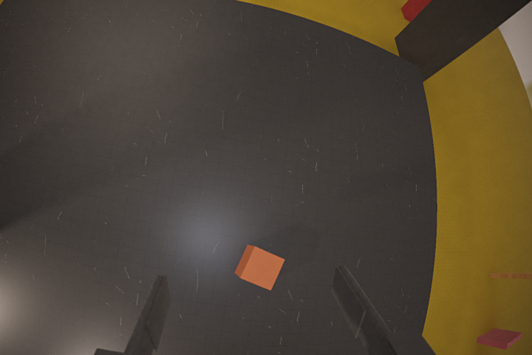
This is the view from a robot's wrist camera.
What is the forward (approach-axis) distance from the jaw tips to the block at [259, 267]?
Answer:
3.0 inches
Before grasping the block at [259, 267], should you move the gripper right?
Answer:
yes
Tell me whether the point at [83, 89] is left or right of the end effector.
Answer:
left
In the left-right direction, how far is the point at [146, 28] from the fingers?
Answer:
4.9 inches to the left
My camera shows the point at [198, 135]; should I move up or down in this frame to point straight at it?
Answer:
up
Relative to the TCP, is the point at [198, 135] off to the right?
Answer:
no
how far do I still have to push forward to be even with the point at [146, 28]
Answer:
8.4 inches
